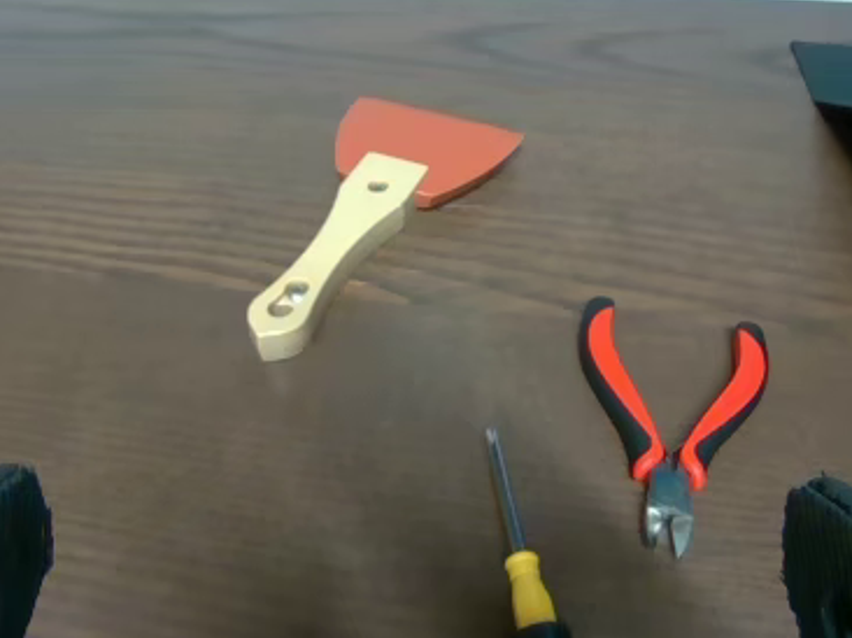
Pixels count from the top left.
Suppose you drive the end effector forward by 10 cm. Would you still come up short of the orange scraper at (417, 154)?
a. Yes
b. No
a.
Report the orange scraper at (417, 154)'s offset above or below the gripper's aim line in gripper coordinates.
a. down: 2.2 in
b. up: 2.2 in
a.
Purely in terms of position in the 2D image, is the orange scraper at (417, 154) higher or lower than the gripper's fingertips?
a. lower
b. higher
b.
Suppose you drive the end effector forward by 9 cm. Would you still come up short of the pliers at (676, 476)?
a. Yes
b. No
a.
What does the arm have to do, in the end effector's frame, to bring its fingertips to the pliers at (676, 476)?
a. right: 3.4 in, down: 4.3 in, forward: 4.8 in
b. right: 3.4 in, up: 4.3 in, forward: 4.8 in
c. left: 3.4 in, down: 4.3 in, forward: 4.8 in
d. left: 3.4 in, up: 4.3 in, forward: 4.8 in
a.
